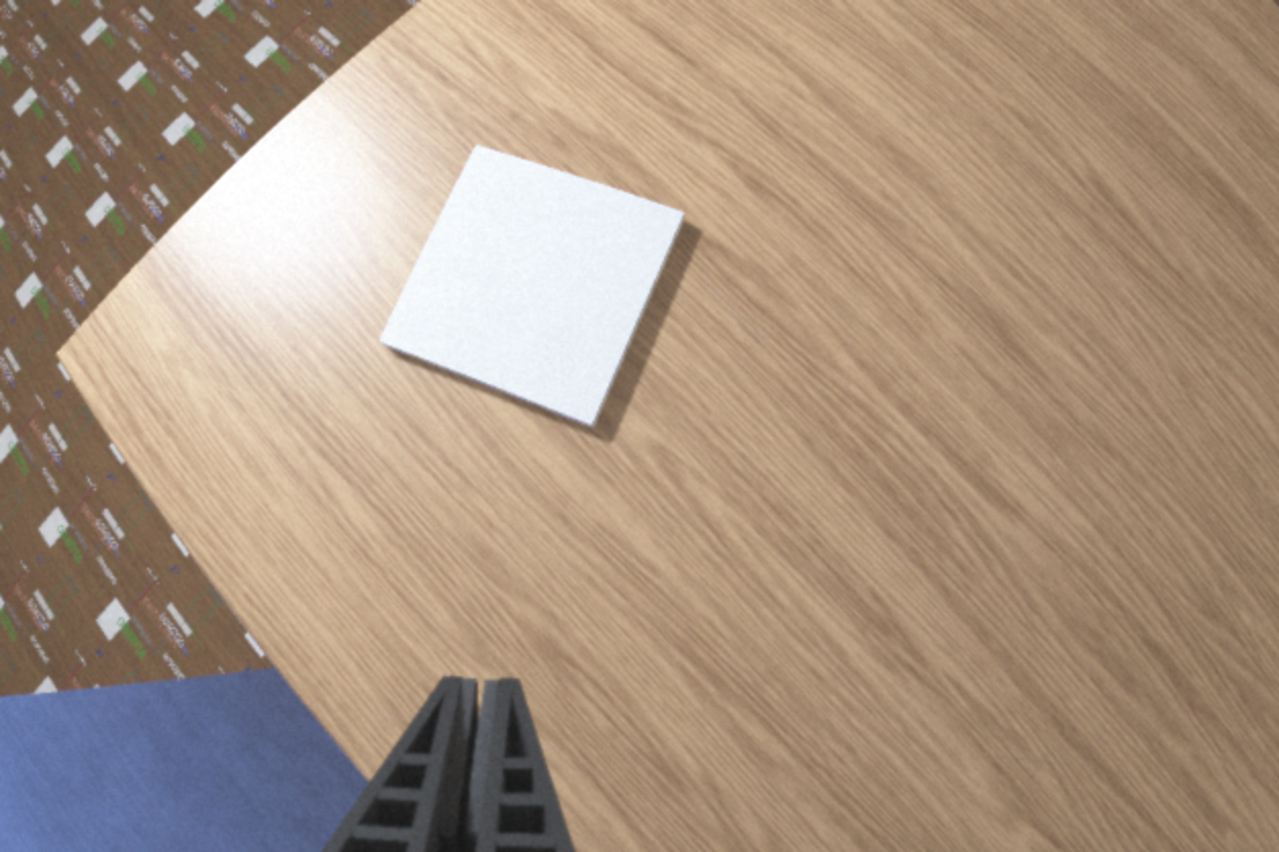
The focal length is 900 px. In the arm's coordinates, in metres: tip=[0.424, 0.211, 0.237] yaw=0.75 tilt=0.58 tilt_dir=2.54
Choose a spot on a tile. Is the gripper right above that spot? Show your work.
Tile: pixel (534, 282)
Going straight down, the gripper lands at: (620, 649)
Gap right in the picture ≈ -0.036 m
Gap up in the picture ≈ 0.147 m
Picture right, in the arm's axes = (cos(yaw), sin(yaw)) = (cos(0.75), sin(0.75)) = (0.732, 0.682)
Picture up, in the arm's axes = (-sin(yaw), cos(yaw)) = (-0.682, 0.732)
Move = gap right · picture right + gap up · picture up = -0.036 · (0.732, 0.682) + 0.147 · (-0.682, 0.732) = (-0.127, 0.083) m
New position = tip + move = (0.424, 0.211) + (-0.127, 0.083) = (0.297, 0.294) m
Distance to move = √((-0.127)² + 0.083²) = 0.152 m
Lined up (within 0.02 m)? 0.152 ≥ 0.02, so no
